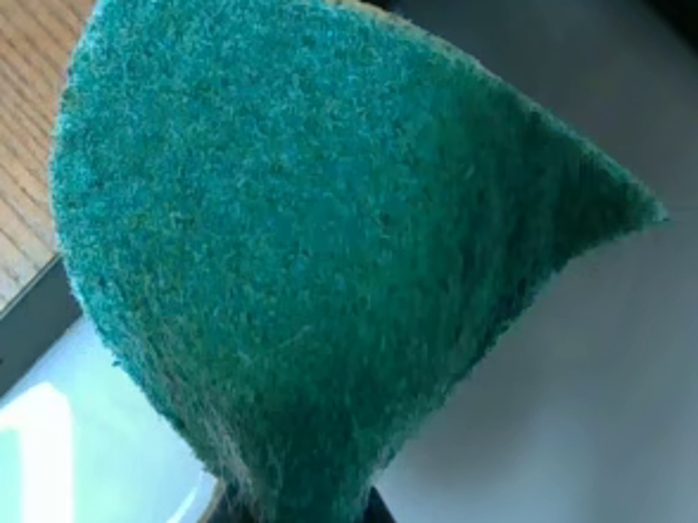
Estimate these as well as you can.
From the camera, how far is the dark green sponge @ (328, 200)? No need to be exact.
approx. 80 mm
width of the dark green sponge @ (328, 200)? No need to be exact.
approx. 57 mm
